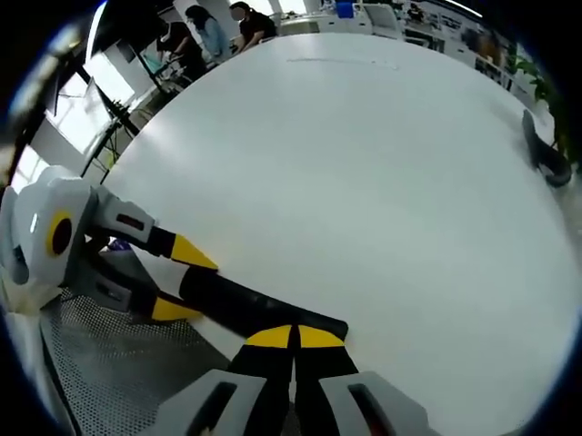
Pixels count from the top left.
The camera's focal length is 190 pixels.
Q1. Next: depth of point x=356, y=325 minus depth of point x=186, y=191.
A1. -3.9 inches

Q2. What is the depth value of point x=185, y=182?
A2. 9.2 inches

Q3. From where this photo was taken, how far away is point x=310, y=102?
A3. 9.5 inches

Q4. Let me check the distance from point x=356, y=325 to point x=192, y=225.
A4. 7.6 inches

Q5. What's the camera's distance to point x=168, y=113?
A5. 16.5 inches

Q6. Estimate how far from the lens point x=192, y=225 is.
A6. 7.8 inches

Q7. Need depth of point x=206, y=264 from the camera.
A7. 6.0 inches

